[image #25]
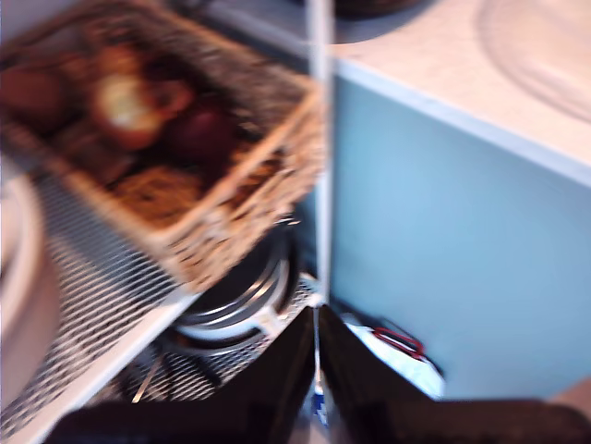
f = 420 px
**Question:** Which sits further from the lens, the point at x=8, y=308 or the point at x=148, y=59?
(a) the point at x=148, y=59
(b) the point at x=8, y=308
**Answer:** a

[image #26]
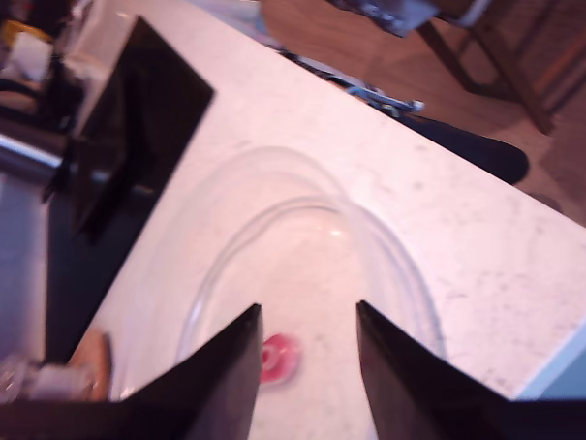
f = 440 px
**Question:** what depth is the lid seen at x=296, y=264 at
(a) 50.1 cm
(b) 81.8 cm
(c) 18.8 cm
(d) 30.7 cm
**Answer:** d

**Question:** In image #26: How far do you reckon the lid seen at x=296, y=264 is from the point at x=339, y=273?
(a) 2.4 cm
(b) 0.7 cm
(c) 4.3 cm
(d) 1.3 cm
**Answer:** c

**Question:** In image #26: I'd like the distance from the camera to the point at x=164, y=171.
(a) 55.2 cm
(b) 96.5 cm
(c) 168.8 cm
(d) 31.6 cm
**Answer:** a

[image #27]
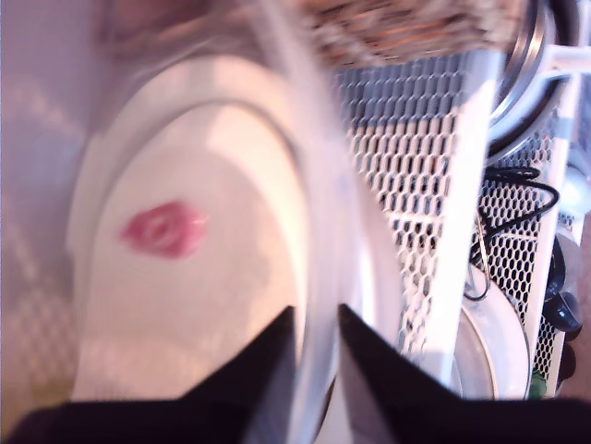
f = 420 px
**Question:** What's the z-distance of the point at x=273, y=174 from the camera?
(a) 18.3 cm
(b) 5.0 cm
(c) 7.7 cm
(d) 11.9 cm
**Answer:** a

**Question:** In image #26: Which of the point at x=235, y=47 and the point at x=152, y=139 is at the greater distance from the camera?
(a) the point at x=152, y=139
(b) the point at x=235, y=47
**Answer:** a

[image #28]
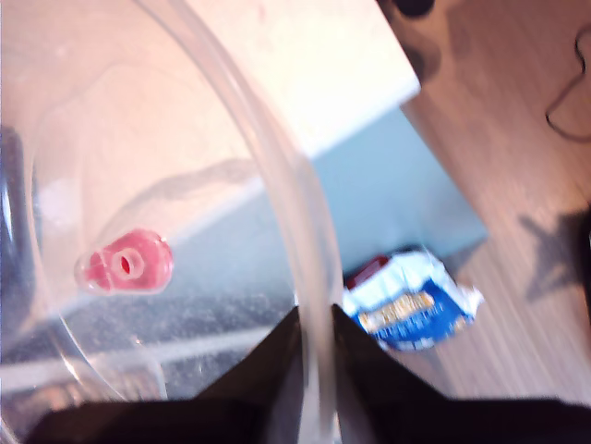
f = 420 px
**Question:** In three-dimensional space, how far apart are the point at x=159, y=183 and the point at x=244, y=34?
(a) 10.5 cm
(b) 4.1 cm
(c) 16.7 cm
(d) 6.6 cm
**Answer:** c

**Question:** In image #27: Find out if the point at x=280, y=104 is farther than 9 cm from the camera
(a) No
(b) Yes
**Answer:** b

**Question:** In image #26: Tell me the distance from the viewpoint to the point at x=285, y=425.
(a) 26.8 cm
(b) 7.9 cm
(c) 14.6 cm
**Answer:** a

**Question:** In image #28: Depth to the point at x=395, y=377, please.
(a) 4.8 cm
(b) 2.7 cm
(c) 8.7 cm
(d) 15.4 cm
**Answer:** c

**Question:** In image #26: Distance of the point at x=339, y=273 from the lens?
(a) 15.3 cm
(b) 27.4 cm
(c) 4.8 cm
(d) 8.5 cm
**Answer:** b

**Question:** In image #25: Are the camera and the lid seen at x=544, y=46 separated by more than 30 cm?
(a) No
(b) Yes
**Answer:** b

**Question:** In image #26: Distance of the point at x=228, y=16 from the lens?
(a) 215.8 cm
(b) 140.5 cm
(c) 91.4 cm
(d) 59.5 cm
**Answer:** c

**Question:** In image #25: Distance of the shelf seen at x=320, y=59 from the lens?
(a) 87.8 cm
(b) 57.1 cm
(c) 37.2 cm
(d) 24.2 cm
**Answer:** c

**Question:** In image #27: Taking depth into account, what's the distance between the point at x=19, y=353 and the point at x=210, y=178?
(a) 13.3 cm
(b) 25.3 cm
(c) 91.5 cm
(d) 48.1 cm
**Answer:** b

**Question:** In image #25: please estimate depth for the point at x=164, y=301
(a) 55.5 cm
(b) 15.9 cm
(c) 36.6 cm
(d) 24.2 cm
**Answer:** c

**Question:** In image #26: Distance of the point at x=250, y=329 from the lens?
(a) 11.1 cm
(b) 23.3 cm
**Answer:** a

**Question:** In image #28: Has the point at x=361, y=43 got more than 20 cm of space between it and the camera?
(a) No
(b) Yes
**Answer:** b

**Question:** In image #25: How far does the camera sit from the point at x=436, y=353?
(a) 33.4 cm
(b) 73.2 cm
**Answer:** b

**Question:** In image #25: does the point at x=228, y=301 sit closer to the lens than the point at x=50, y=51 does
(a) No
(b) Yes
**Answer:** a

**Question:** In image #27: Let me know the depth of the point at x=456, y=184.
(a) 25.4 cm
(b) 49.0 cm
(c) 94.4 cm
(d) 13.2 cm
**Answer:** a

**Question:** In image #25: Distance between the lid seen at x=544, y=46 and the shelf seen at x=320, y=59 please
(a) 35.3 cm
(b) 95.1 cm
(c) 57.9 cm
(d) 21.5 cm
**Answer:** d

